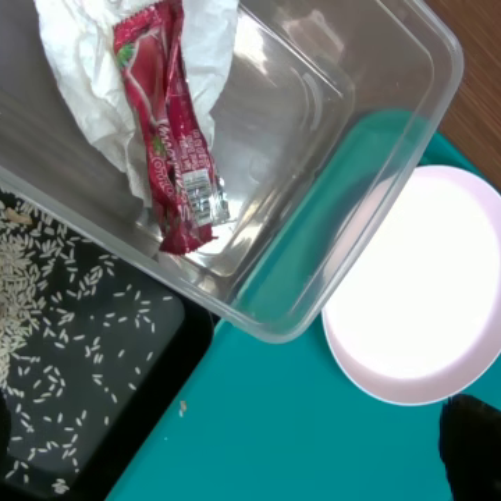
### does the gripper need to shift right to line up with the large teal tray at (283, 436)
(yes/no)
Yes.

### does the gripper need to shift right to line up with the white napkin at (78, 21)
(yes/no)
No.

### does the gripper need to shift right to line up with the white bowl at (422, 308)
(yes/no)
Yes.

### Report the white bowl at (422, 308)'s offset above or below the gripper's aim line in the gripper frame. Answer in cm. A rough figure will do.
Down 13 cm.

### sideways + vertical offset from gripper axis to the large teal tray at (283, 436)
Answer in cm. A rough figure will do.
Right 4 cm and down 21 cm.

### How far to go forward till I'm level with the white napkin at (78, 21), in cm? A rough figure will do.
20 cm.

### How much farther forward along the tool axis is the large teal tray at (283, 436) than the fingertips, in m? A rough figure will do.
0.18 m.

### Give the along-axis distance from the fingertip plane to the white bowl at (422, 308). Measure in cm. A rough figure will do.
24 cm.

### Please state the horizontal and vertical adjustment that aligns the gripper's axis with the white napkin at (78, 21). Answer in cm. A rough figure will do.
Left 8 cm and up 8 cm.

